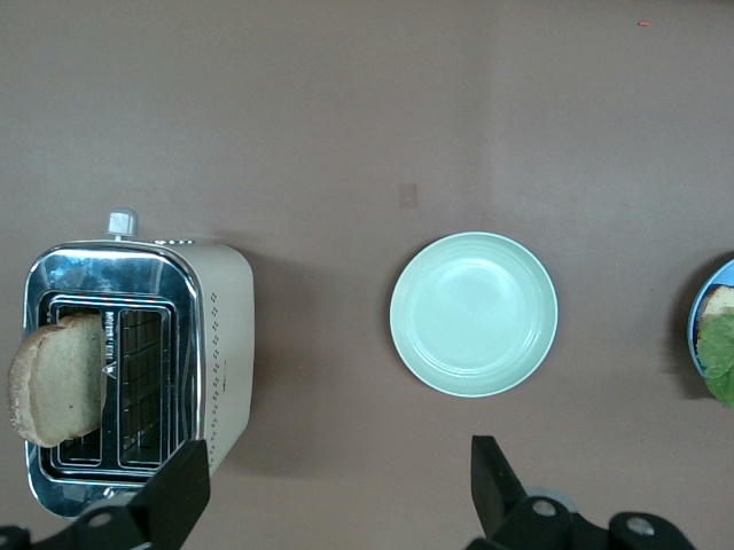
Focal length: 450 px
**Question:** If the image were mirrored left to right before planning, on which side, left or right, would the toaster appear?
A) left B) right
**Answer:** B

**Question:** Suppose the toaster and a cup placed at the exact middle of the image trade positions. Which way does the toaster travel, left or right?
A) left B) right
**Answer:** B

